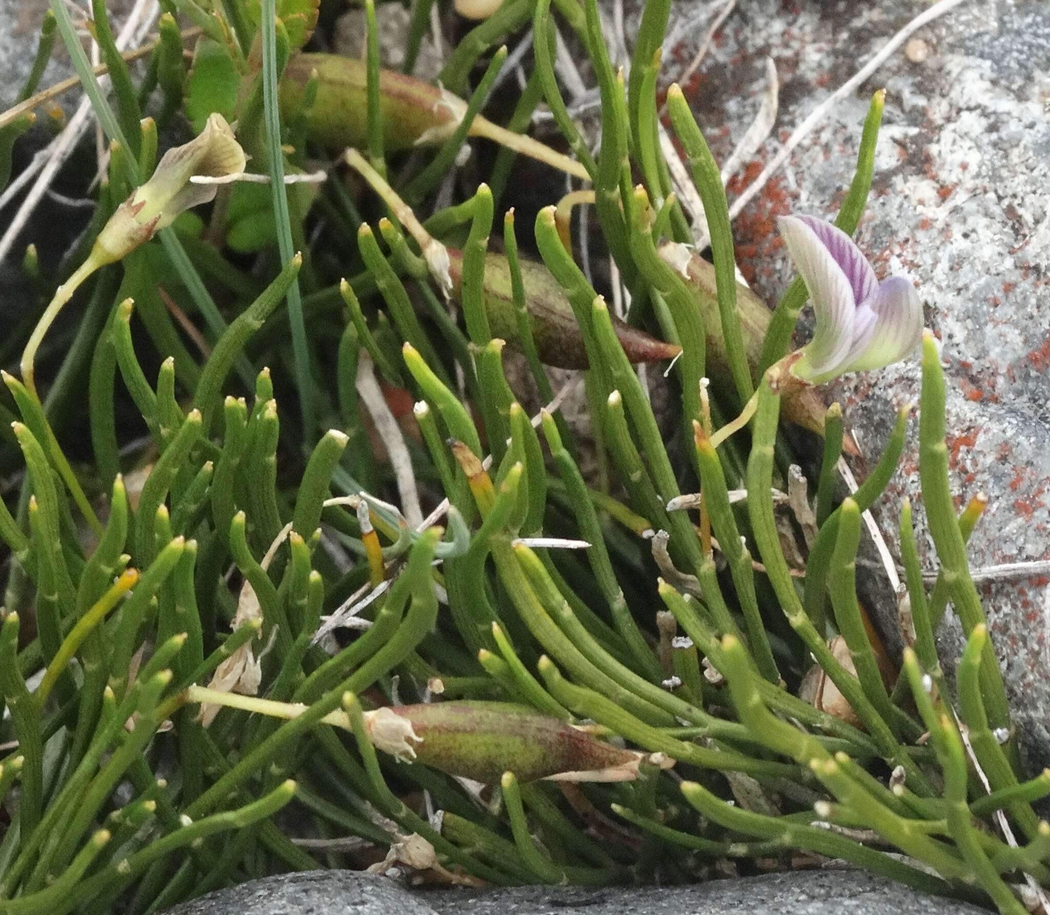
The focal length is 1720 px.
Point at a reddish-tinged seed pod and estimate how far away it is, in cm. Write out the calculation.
Location: (499, 290)
Edge pixels: (347, 164), (672, 356)
Size in the image = √((672 − 347)² + (356 − 164)²) = 377 px
Real size ≈ 2.5 cm
Distance = focal length × real size ÷ size in the image = 1720 × 2.5 ÷ 377 = 11.4 cm
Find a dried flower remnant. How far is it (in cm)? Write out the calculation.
Location: (149, 213)
Edge pixels: (21, 369), (231, 129)
Size in the image = √((231 − 21)² + (369 − 129)²) = 319 px
Real size ≈ 2.0 cm
Distance = focal length × real size ÷ size in the image = 1720 × 2.0 ÷ 319 = 10.8 cm
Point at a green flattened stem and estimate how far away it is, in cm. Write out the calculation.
Location: (950, 530)
Edge pixels: (925, 334), (1013, 766)
Size in the image = √((1013 − 925)² + (766 − 334)²) = 441 px
Real size ≈ 2.4 cm
Distance = focal length × real size ÷ size in the image = 1720 × 2.4 ÷ 441 = 9.4 cm
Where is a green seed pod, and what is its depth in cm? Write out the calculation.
Location: (396, 111)
Edge pixels: (280, 83), (585, 169)
Size in the image = √((585 − 280)² + (169 − 83)²) = 317 px
Real size ≈ 2.3 cm
Distance = focal length × real size ÷ size in the image = 1720 × 2.3 ÷ 317 = 12.5 cm
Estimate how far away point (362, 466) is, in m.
0.12
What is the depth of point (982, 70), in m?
0.12
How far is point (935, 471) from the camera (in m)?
0.09
